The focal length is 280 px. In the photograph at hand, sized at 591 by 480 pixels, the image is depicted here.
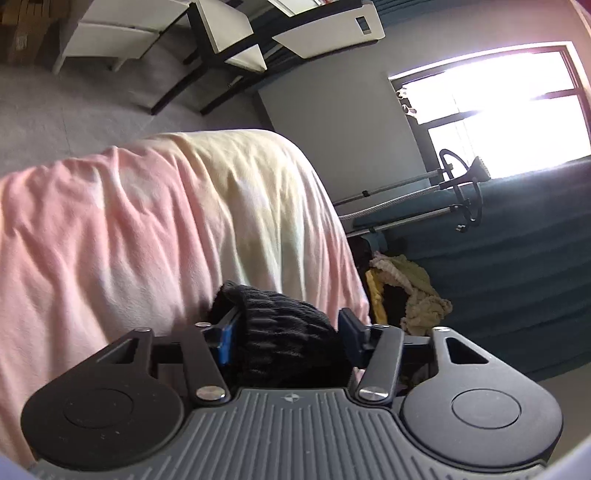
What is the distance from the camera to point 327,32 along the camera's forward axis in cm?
69.9

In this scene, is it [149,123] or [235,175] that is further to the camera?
[149,123]

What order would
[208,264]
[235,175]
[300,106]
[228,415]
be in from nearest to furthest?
[228,415], [208,264], [235,175], [300,106]

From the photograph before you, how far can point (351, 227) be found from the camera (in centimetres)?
137.1

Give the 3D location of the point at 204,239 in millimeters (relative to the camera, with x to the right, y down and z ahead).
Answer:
(-88, -8, 274)

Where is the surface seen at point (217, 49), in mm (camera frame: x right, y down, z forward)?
(-250, -676, 741)

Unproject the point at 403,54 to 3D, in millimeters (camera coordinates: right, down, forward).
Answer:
(643, -1104, 1194)

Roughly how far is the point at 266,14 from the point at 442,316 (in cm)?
203.3

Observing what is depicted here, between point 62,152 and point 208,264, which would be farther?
point 62,152

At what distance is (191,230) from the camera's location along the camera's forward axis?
25.5cm

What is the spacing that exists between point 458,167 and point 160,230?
1.313 metres

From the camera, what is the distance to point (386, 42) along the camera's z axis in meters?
1.193

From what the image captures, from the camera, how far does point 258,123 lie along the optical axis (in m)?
1.618

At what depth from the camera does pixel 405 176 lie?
56.76 inches

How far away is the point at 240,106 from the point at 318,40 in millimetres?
854

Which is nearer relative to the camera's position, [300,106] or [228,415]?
[228,415]

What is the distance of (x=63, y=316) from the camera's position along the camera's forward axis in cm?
13.9

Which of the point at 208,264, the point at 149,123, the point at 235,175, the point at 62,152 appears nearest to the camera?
the point at 208,264

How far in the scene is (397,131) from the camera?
138.9 cm

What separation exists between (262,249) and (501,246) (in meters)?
1.557

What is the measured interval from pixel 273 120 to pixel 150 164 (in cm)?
159.1

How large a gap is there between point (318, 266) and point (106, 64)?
1.141 metres

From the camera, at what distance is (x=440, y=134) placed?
136.1cm
